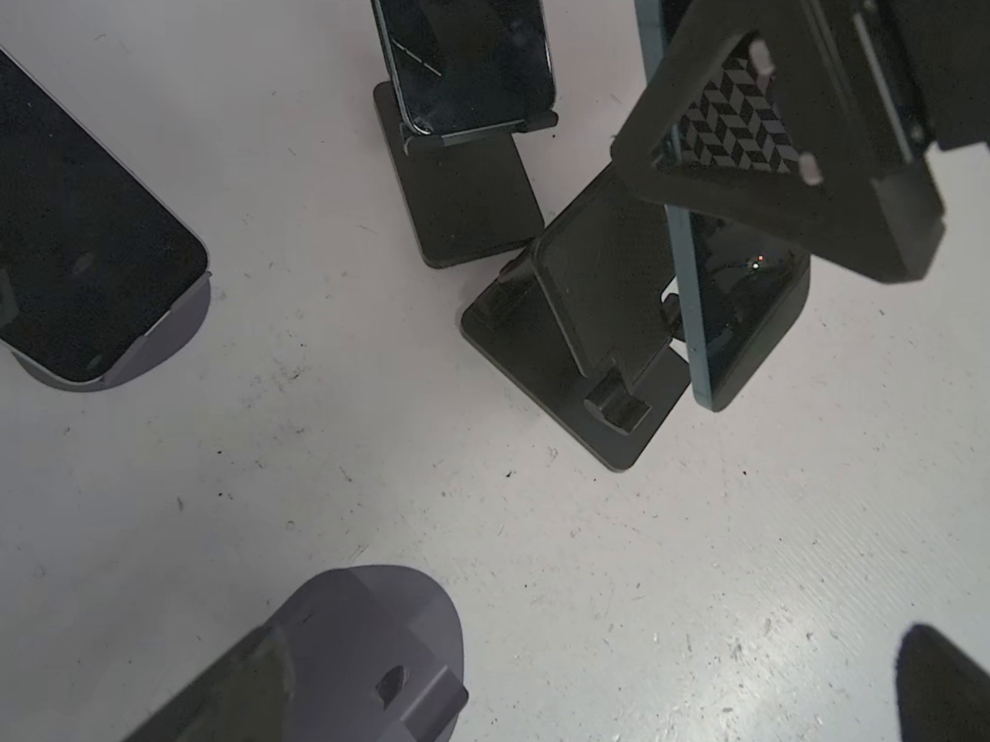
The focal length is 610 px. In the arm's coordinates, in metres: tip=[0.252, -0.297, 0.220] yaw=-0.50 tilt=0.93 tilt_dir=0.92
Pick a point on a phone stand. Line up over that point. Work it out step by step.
Phone stand: pixel (586, 326)
Spot straight below the gripper: (477, 621)
Gap right in the image ≈ 0.032 m
Gap up in the image ≈ 0.102 m
Image right, in the arm's axes = (cos(yaw), sin(yaw)) = (cos(-0.50), sin(-0.50)) = (0.878, -0.479)
Image up, in the arm's axes = (-sin(yaw), cos(yaw)) = (0.479, 0.878)
Move = gap right · image right + gap up · image up = 0.032 · (0.878, -0.479) + 0.102 · (0.479, 0.878) = (0.077, 0.074) m
Goal = tip + move = (0.252, -0.297) + (0.077, 0.074) = (0.329, -0.223) m
Distance to move = √(0.077² + 0.074²) = 0.107 m
Lined up before the move (within 0.02 m)? 0.107 ≥ 0.02, so no
